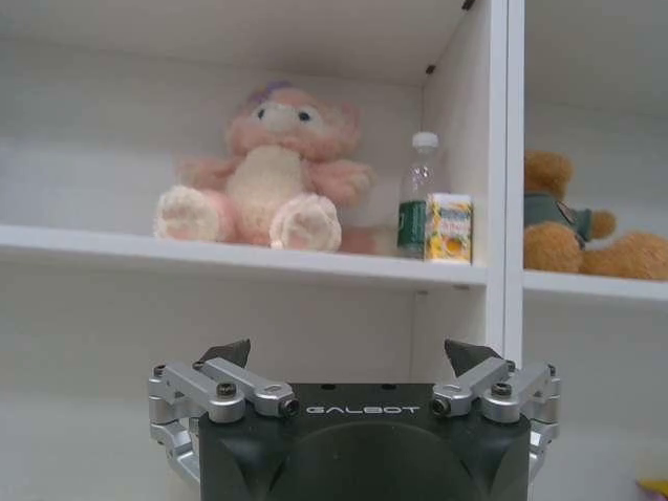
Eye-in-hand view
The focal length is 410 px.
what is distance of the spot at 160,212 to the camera 41.6 cm, roughly.
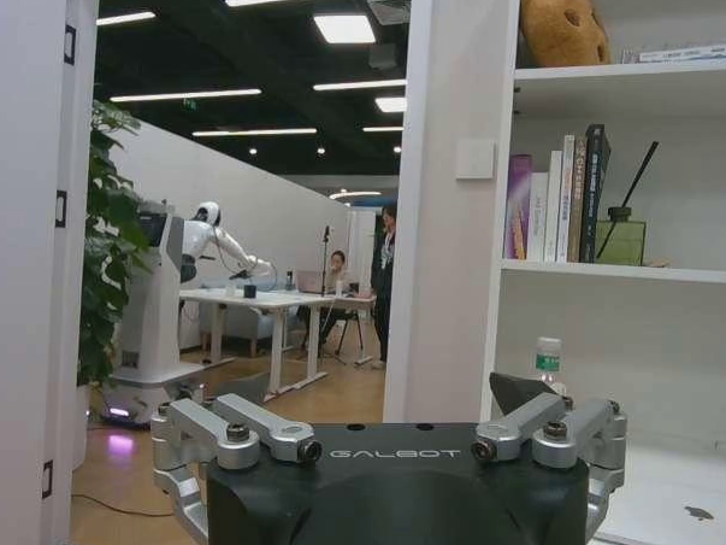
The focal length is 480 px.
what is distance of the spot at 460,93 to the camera 114.3 cm, roughly.
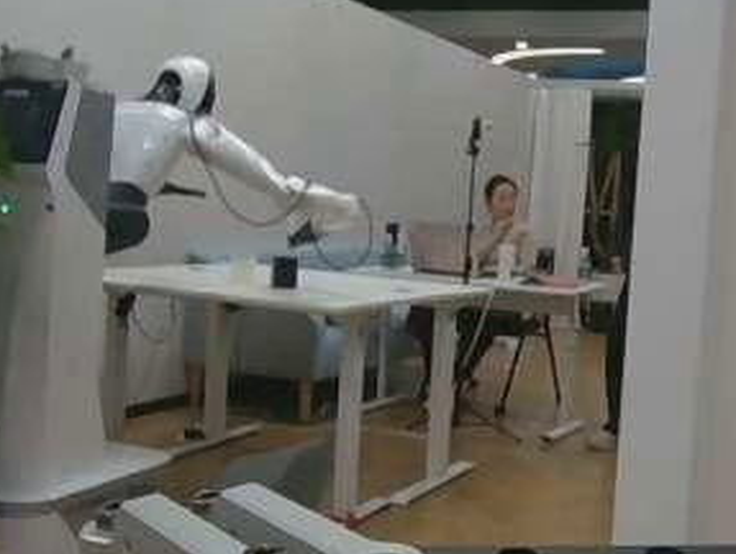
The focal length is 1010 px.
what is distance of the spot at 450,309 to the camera 371.6 cm, roughly.
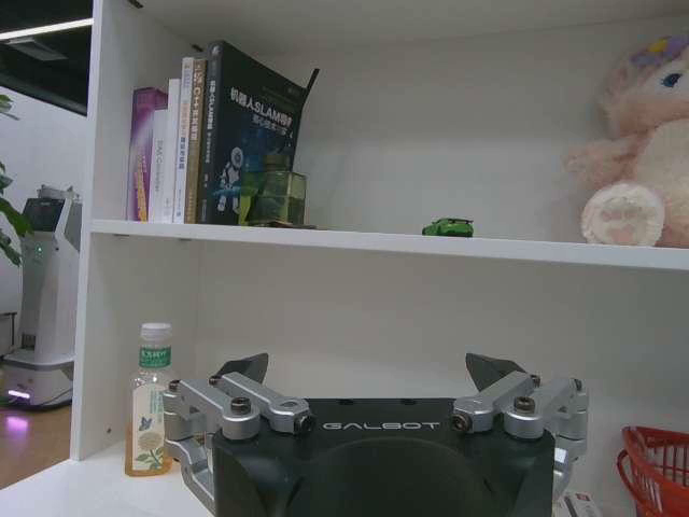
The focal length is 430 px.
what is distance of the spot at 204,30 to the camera 69.5 cm, roughly.
